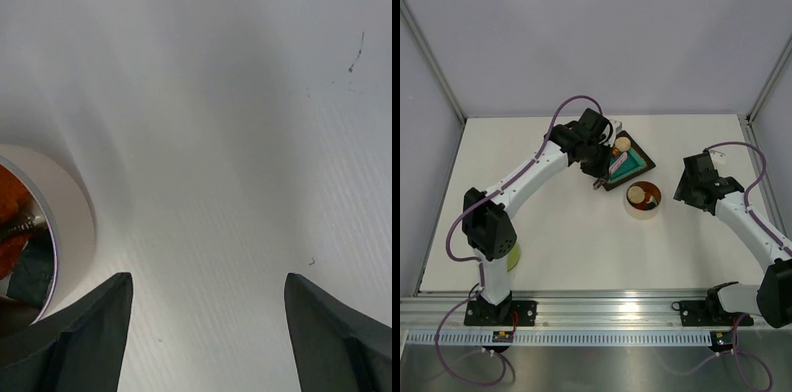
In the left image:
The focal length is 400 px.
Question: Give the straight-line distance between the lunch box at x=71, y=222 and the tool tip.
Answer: 4.5in.

